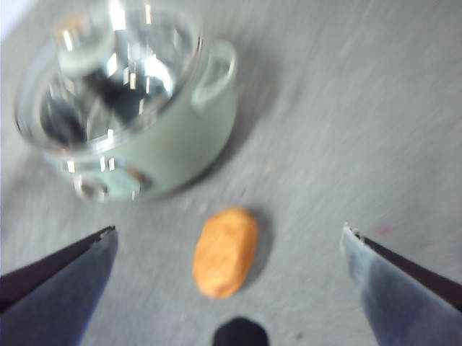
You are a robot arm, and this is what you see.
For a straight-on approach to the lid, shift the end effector 19 cm left and 0 cm up.
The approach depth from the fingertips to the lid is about 35 cm.
